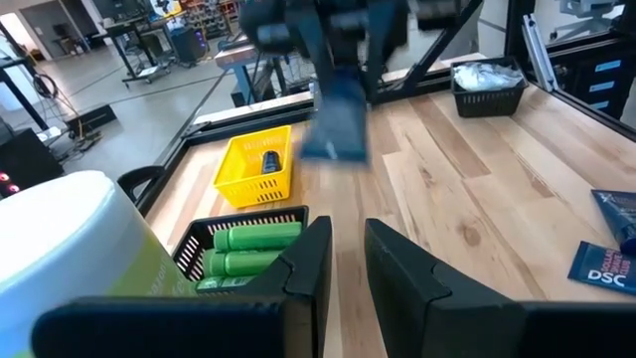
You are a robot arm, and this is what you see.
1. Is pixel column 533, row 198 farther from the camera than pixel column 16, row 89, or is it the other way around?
pixel column 16, row 89
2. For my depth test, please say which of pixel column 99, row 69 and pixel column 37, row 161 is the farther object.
pixel column 99, row 69
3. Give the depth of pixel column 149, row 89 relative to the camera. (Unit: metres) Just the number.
4.72
